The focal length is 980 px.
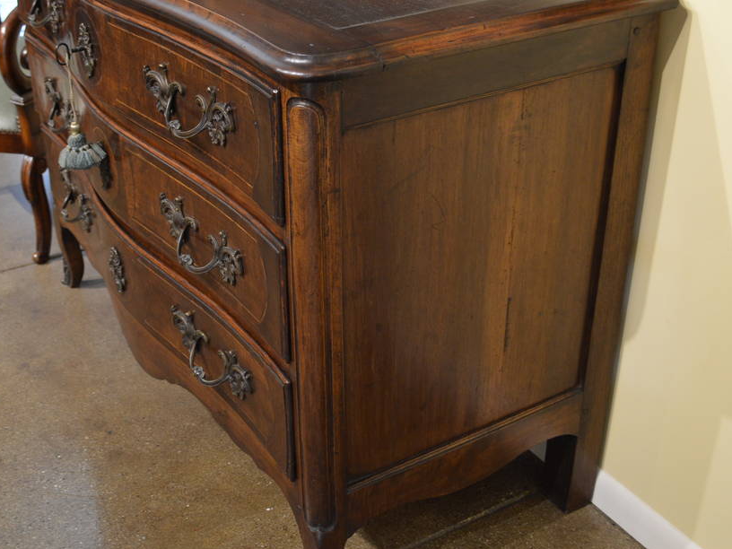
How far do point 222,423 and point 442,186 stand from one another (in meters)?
0.63

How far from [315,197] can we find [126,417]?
1.06 m

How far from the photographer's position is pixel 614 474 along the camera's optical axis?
178cm

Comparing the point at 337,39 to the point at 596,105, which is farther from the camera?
the point at 596,105

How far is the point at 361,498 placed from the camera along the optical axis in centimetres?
147

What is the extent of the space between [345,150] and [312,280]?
177 mm

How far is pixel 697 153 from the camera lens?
1.41 meters

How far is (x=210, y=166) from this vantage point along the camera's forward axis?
1385mm

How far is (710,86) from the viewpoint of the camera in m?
1.36

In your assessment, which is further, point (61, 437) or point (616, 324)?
point (61, 437)

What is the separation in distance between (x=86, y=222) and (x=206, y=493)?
0.64m

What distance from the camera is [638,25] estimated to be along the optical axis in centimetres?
134

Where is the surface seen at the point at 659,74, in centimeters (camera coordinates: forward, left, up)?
(142, -42, 29)

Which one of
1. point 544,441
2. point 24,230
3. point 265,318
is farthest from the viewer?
point 24,230

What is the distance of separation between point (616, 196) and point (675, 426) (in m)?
0.40

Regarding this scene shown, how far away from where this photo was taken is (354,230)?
1.25 m

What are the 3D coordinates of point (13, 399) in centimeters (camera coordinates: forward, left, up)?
(210, 77, -28)

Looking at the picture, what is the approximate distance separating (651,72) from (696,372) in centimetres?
46

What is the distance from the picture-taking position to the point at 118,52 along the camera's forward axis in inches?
60.0

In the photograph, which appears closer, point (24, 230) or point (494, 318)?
point (494, 318)

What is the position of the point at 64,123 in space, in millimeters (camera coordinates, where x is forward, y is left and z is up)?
(2020, 638, 320)

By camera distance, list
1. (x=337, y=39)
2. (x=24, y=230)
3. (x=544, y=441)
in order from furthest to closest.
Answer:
(x=24, y=230) → (x=544, y=441) → (x=337, y=39)

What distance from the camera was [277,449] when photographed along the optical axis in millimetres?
1481
